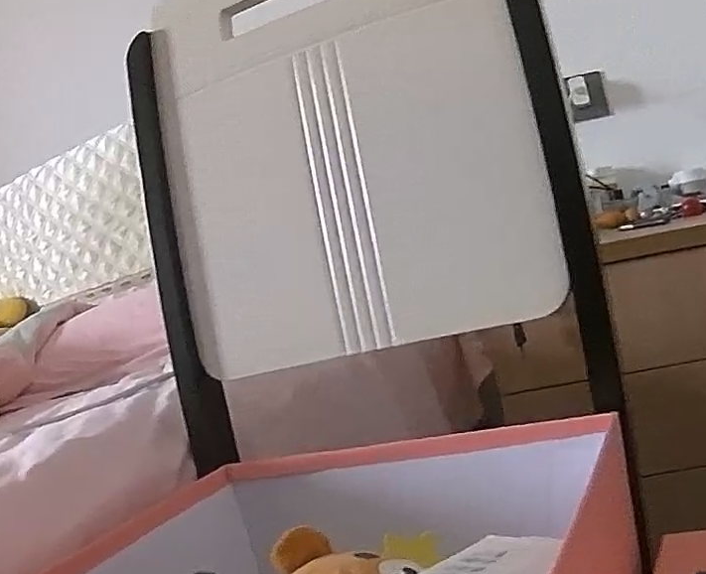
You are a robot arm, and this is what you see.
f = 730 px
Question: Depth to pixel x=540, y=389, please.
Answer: About 93.6 cm

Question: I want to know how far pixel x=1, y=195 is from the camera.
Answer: About 176.0 cm

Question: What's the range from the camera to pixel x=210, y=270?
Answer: About 58.6 cm

